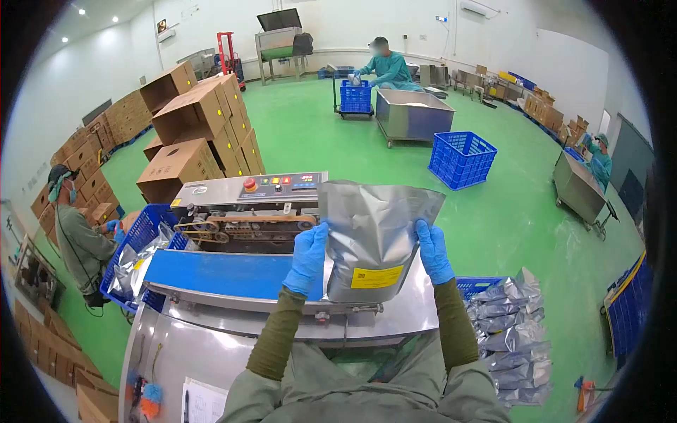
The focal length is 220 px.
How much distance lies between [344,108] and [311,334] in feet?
10.85

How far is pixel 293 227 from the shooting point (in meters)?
0.60

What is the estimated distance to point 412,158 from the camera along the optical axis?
2.18 m

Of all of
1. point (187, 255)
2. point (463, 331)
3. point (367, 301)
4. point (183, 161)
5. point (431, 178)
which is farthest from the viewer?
point (431, 178)

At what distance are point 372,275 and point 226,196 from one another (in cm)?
48.9

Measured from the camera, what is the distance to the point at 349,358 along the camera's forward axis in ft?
2.92

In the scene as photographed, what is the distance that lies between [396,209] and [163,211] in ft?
4.17

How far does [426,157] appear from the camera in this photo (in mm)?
2056

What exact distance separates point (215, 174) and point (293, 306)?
105.0cm

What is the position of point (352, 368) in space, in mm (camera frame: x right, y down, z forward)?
(109, 744, 867)

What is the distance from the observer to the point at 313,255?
36.7 centimetres

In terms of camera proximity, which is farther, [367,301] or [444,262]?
[367,301]

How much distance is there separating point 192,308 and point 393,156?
240.3 cm

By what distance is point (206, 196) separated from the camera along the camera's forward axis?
0.63 metres

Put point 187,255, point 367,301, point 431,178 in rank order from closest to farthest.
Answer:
point 367,301 < point 187,255 < point 431,178

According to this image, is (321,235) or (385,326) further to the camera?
(385,326)

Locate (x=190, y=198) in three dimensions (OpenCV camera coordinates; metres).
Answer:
(-0.473, -0.060, 0.627)

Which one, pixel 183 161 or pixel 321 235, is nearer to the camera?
pixel 321 235

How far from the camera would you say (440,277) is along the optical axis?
0.38 m

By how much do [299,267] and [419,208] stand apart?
239 millimetres

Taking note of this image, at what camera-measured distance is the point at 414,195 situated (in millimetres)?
350

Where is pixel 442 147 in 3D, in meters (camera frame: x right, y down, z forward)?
(1.058, -0.645, 1.778)

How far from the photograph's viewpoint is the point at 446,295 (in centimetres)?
36.7
